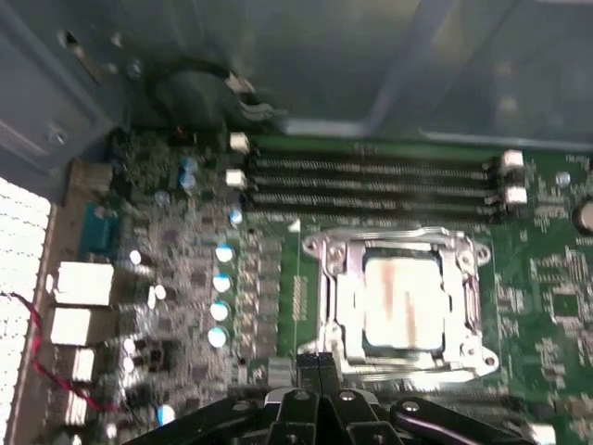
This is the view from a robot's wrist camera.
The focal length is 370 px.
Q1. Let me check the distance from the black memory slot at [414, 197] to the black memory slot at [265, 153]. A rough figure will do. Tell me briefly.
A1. ~0.09m

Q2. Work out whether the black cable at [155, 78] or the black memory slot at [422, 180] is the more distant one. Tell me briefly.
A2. The black memory slot is deeper.

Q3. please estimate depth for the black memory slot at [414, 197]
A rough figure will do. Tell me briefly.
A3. Close to 0.20m.

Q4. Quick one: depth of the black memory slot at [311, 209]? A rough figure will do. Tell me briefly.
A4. Estimated at 0.20m.

